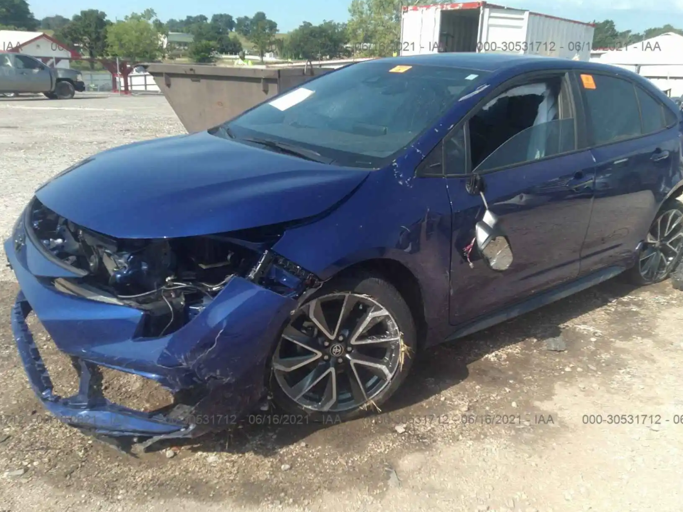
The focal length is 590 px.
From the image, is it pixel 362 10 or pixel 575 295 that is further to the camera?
pixel 362 10

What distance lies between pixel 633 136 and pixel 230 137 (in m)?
2.80

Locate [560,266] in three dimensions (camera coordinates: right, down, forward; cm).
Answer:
(139, 7, 367)

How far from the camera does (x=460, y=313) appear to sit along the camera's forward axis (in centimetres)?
314

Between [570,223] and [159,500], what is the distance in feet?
8.98

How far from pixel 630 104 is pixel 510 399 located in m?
2.43

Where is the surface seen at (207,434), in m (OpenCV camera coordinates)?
(-0.63, 0.84, 2.79)

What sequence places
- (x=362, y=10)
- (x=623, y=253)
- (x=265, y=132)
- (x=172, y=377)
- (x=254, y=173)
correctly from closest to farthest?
(x=172, y=377), (x=254, y=173), (x=265, y=132), (x=623, y=253), (x=362, y=10)

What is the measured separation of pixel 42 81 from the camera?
841 inches

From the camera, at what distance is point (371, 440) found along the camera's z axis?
9.15ft

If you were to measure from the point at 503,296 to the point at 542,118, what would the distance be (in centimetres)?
112

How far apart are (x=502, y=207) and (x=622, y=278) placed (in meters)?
2.30

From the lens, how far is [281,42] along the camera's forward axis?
2476 inches

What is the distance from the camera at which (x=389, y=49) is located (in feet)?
128

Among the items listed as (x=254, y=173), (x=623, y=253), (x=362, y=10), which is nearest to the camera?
(x=254, y=173)

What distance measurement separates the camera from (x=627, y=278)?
4762mm

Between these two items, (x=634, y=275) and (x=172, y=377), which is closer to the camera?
(x=172, y=377)

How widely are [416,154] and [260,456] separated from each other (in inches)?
63.2

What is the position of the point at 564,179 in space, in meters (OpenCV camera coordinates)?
(1.34, -0.45, 3.48)

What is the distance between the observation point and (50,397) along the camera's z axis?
250 centimetres

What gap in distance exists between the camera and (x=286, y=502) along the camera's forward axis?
7.91 feet

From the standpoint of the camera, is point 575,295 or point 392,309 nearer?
point 392,309

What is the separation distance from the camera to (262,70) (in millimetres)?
6485
